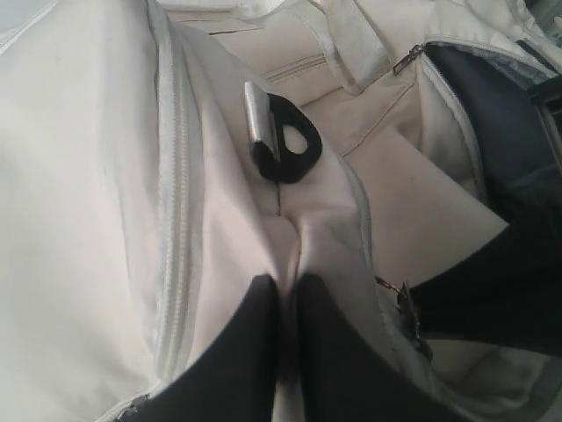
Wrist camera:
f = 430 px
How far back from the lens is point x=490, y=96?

35.6 centimeters.

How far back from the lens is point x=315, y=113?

42.2 centimeters.

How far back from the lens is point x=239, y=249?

11.2 centimeters.

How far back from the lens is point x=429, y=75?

38.4 centimeters.

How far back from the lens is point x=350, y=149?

39.7 centimeters.

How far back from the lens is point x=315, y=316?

8.9 centimeters.

